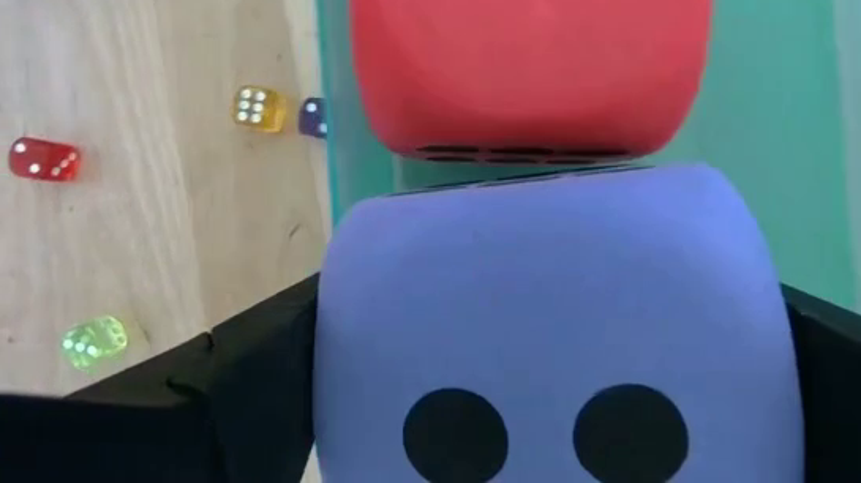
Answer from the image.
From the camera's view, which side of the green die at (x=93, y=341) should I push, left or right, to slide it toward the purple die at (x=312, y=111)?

Left

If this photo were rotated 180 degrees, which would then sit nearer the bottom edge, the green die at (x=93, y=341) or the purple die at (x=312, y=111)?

The purple die

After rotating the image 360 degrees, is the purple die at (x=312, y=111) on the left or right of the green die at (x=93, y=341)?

Right

